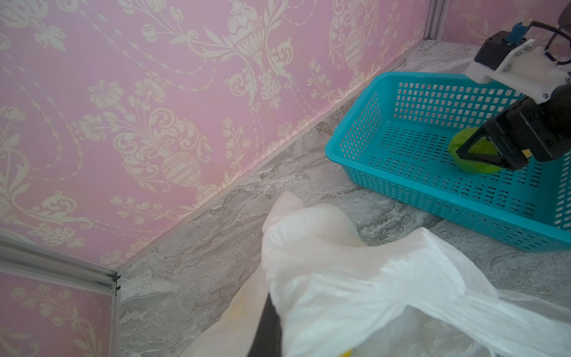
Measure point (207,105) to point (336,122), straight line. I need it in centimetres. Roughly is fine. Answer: approx. 35 cm
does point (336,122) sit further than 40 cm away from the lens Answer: yes
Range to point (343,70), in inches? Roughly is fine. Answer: approx. 24 in
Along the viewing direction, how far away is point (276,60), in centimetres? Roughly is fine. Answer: approx. 48 cm
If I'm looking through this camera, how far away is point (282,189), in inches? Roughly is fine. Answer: approx. 20 in
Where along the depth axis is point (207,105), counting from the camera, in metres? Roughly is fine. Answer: approx. 0.45 m
